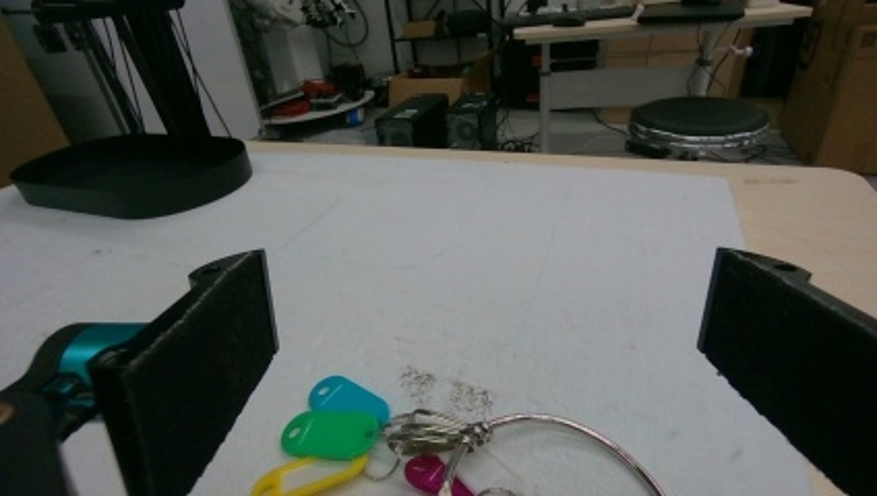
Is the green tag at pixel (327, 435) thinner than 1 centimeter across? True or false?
False
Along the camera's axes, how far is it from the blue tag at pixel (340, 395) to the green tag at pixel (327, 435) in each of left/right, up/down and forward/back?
Left: 0.1 centimeters, down: 1.0 centimeters and back: 2.1 centimeters
